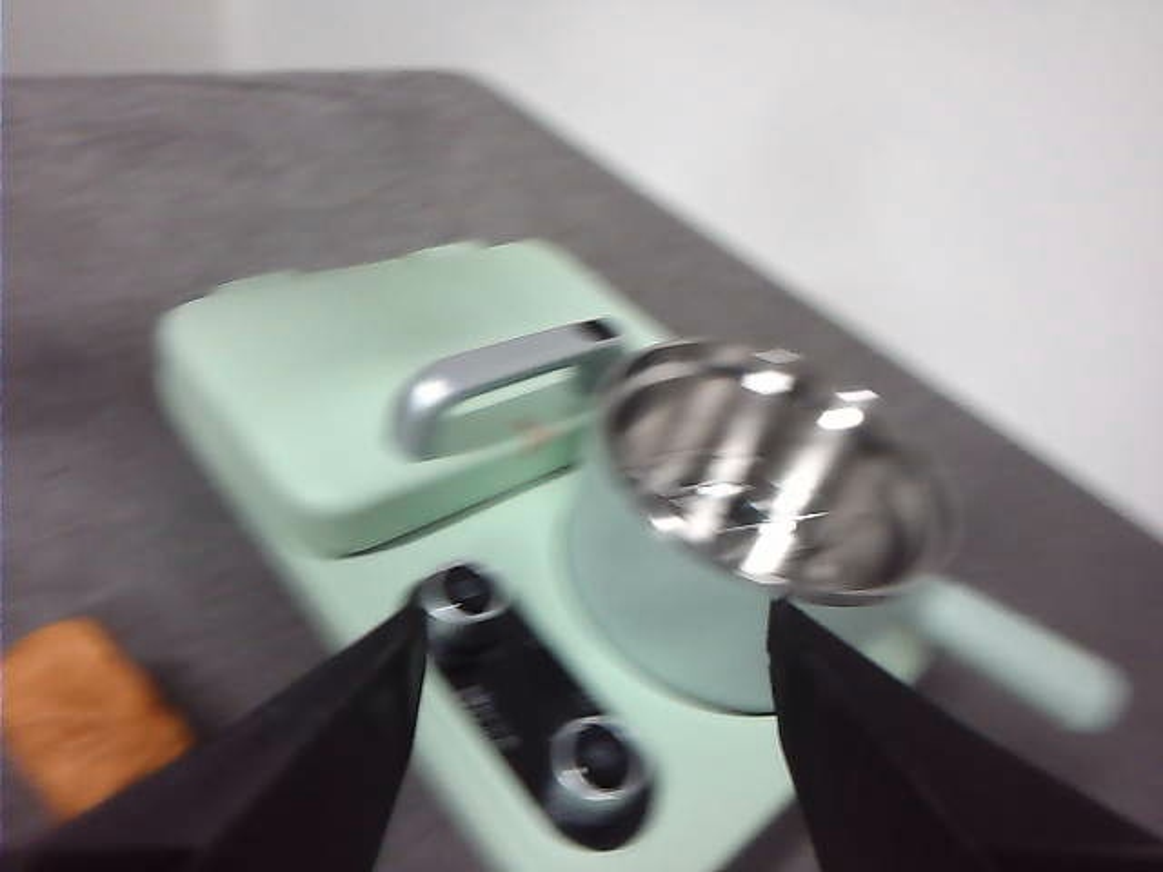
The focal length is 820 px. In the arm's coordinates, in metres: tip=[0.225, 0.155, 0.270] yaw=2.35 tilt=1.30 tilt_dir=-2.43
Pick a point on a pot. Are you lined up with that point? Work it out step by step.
Pot: pixel (764, 527)
Spot straight below the gripper: below the picture
Gap right in the picture ≈ 0.124 m
Gap up in the picture ≈ 0.218 m
Picture right, in the arm's axes = (cos(yaw), sin(yaw)) = (cos(2.35), sin(2.35)) = (-0.703, 0.711)
Picture up, in the arm's axes = (-sin(yaw), cos(yaw)) = (-0.711, -0.703)
Move = gap right × picture right + gap up × picture up = 0.124 × (-0.703, 0.711) + 0.218 × (-0.711, -0.703) = (-0.242, -0.065) m
New position = tip + move = (0.225, 0.155) + (-0.242, -0.065) = (-0.017, 0.090) m
Length of the move = √((-0.242)² + (-0.065)²) = 0.251 m
Lined up (within 0.02 m)? 0.251 ≥ 0.02, so no
